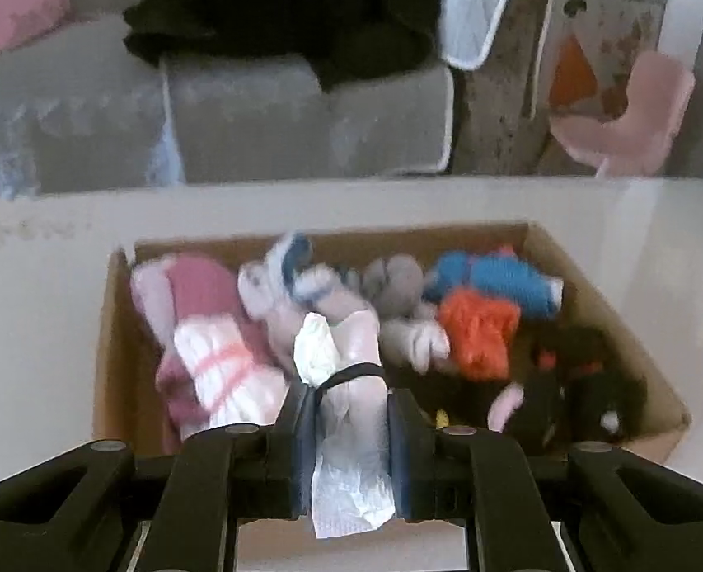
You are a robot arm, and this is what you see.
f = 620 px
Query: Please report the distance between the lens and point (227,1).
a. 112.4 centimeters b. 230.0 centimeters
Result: a
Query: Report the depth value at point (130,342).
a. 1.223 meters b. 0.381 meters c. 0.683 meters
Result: b
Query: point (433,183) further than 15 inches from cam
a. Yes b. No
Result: a
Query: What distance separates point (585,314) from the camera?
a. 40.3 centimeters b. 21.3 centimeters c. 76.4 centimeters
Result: a
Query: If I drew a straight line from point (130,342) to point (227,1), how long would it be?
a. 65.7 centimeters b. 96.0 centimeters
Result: b
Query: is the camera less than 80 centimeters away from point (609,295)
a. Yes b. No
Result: a
